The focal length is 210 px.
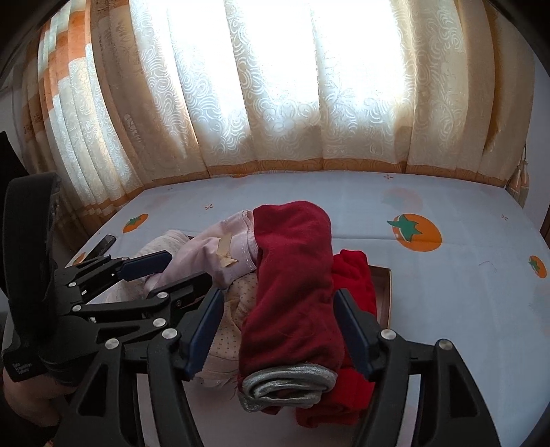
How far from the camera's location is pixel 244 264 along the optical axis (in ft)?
0.56

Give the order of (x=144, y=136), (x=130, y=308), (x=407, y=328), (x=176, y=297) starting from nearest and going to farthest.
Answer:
(x=130, y=308) < (x=176, y=297) < (x=407, y=328) < (x=144, y=136)

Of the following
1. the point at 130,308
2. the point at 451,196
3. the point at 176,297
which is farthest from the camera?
the point at 451,196

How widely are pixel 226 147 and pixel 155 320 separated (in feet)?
1.55

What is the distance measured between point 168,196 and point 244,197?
0.897 feet

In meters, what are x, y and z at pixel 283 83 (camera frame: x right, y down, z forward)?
(0.012, -0.299, 0.336)

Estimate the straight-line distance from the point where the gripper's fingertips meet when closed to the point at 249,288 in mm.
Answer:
42

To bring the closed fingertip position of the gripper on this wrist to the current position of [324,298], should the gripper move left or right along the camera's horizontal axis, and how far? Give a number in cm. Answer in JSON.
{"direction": "right", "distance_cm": 2.9}

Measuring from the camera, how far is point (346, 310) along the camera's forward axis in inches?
3.66

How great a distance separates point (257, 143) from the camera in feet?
1.49

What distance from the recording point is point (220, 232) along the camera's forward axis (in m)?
0.20

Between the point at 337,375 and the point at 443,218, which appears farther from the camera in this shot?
the point at 443,218

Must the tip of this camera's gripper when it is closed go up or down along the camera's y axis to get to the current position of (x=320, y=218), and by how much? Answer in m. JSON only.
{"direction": "up", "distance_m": 0.050}

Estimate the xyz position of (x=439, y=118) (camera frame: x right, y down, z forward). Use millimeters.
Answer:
(308, -225, 267)

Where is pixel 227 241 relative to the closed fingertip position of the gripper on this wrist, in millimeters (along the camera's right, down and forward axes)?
(-44, -32, 50)

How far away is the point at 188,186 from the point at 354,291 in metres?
0.54

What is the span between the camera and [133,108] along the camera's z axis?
16.65 inches

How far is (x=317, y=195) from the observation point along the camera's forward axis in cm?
37.7

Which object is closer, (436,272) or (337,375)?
(337,375)

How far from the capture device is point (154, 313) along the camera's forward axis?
0.10 m

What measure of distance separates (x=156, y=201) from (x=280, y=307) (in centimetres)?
56.5

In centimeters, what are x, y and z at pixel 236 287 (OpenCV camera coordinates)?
(-3.4, 4.3, 17.2)

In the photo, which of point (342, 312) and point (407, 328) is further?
point (407, 328)

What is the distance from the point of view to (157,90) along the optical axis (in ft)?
1.23

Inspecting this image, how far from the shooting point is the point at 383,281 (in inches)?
7.59

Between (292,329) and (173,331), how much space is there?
62 mm

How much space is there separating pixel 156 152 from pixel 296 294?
63.2 centimetres
